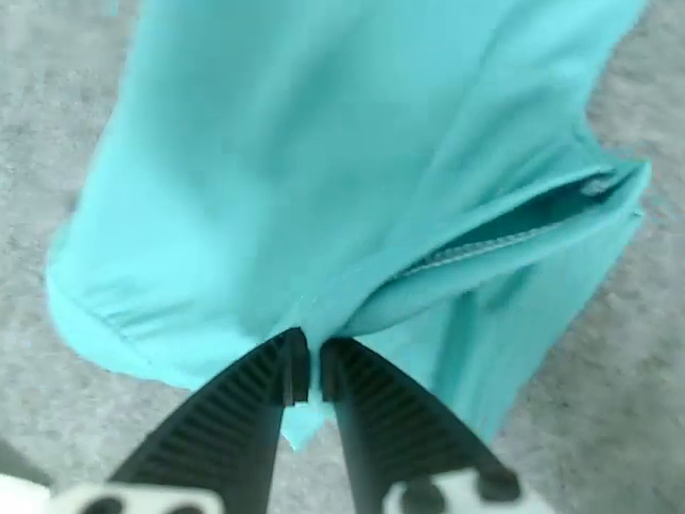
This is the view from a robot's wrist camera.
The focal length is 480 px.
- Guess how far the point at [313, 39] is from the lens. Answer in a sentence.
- In this image, the depth of the point at [313, 39] is roughly 16.6 centimetres.
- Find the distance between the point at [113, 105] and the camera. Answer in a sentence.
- From where the picture was taken, the point at [113, 105] is about 18.3 centimetres away.
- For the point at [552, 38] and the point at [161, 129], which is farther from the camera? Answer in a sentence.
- Ranking the point at [552, 38] and the point at [161, 129] by depth, the farther comes out as the point at [161, 129].
